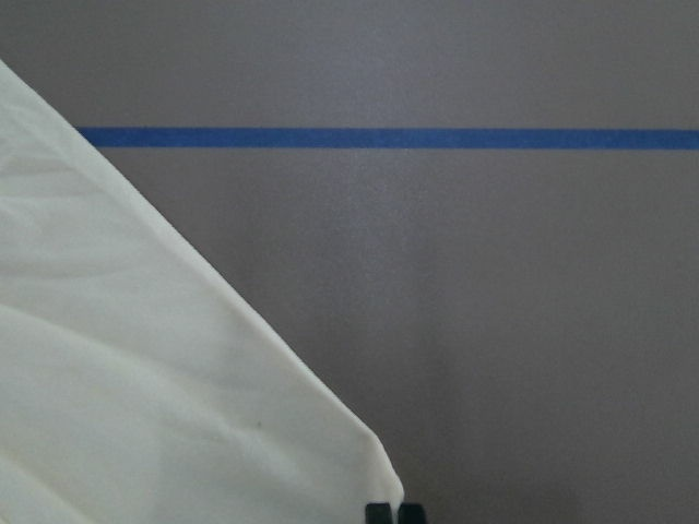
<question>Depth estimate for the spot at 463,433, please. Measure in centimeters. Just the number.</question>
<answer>17.0</answer>
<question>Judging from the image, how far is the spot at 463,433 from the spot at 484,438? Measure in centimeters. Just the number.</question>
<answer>0.7</answer>
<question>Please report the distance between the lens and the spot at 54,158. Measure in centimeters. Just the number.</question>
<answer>21.3</answer>
